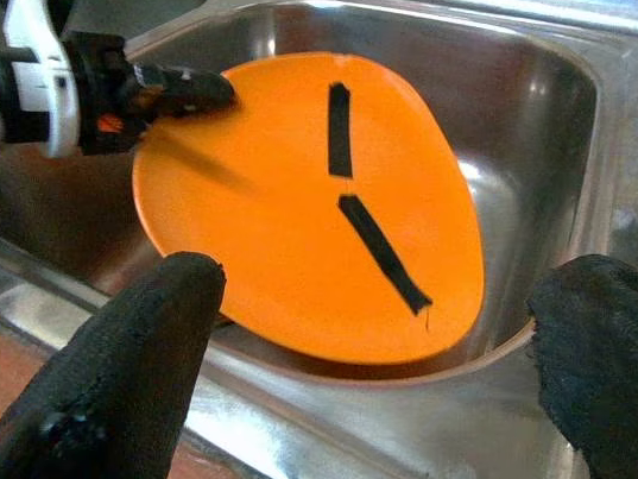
[request] Report the depth value at the plate at pixel (320, 208). Report lengths in mm. No need to be exact.
[reply] 313 mm
[request] the camera and the spot at (381, 46) more than 800 mm apart?
[reply] No
[request] Depth estimate for the spot at (458, 243), please. Report lengths in mm. No need to be exact.
[reply] 307 mm
[request] The spot at (506, 471) is how far from the camera (mm)? No need to be exact.
[reply] 129 mm
[request] How far is the spot at (506, 471) to the spot at (381, 46) (mm)? No need to be exact.
[reply] 410 mm
[request] Camera distance of the spot at (390, 205) (mm)? No need to be exact.
[reply] 322 mm
[request] Estimate how far from the lens the spot at (474, 260) is. Report lengths in mm. No need to be exact.
[reply] 301 mm
